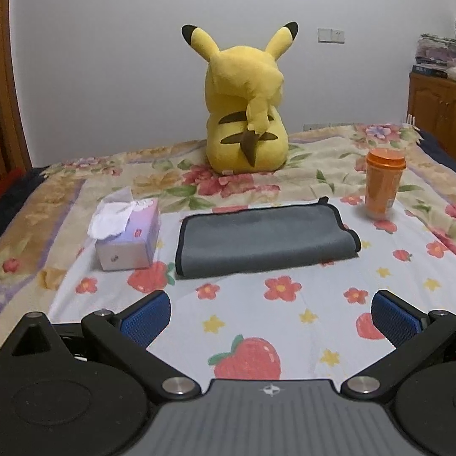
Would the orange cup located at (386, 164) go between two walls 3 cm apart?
no
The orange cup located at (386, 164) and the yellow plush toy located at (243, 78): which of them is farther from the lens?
the yellow plush toy
